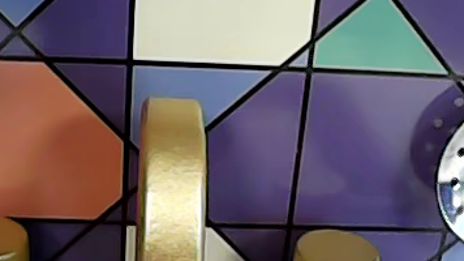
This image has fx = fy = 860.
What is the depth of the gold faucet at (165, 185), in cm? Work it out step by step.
Real span ≈ 1.6 cm
Edge pixels: (139, 185), (206, 187)
Span in pixels = √((206 − 139)² + (187 − 185)²) = 67 px
Depth = focal length × real span / span in pixels = 860 × 1.6 / 67 = 20.5 cm
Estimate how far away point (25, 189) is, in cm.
29.0
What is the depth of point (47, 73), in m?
0.27
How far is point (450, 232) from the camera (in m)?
0.31
